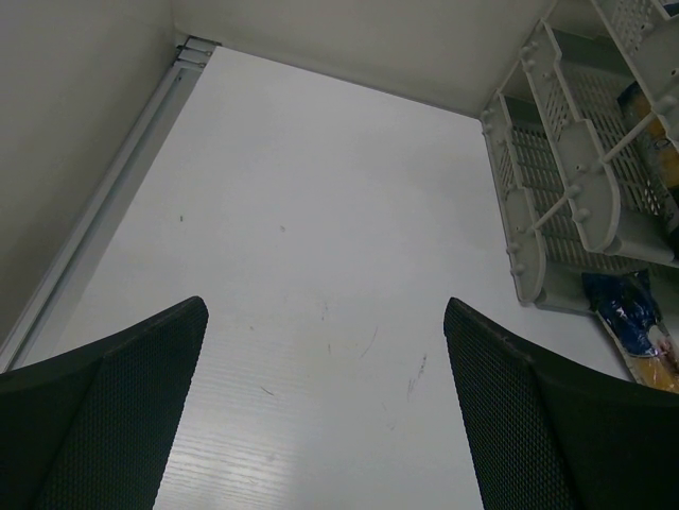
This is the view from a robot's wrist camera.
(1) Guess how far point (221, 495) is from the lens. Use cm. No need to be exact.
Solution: 30
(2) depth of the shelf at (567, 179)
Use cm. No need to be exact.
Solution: 40
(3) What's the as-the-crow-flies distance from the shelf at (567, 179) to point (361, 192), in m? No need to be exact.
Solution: 0.22
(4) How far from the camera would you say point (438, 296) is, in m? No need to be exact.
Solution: 0.44
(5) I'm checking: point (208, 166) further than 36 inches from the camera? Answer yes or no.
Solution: No.
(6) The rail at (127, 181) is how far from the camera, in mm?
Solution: 434
